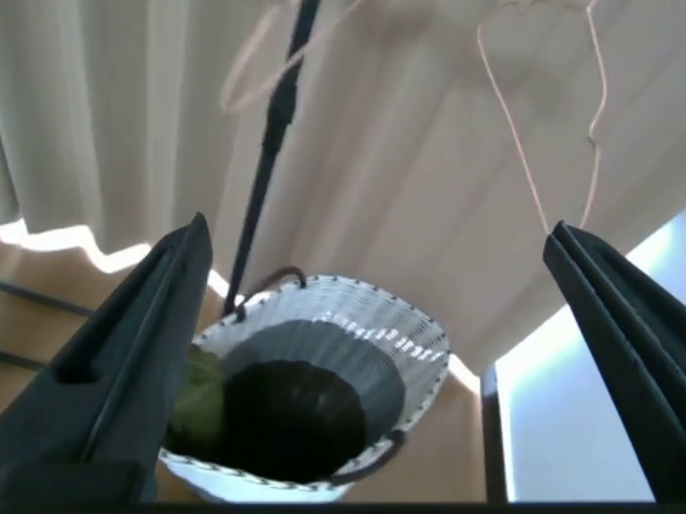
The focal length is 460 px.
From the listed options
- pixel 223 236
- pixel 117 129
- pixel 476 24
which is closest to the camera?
pixel 476 24

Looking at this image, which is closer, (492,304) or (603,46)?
(603,46)

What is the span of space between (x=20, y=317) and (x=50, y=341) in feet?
0.299

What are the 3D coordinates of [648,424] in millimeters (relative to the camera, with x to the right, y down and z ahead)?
(81, 45, 122)

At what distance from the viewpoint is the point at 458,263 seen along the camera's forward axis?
3.843 feet

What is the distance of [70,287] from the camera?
1.112m

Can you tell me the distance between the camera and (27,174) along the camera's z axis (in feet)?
3.468

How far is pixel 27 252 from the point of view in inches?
44.43

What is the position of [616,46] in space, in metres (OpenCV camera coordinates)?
(0.432, -0.333, 0.725)

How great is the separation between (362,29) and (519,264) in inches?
26.65

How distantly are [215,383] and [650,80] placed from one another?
0.862m

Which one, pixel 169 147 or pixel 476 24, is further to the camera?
pixel 169 147

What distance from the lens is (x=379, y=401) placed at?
980 mm

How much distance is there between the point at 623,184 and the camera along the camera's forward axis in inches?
34.98

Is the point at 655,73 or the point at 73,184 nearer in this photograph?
the point at 655,73

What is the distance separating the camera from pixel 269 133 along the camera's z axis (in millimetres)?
574

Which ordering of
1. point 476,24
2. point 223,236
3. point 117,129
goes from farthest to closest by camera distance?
1. point 223,236
2. point 117,129
3. point 476,24

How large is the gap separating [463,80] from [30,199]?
1.015 m

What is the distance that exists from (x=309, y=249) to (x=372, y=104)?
430mm

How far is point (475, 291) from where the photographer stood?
1.246 metres

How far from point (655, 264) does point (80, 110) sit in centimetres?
115.3

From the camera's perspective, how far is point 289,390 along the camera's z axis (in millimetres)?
1062

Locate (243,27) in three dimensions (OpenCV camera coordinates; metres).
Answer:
(-0.160, -0.370, 0.749)
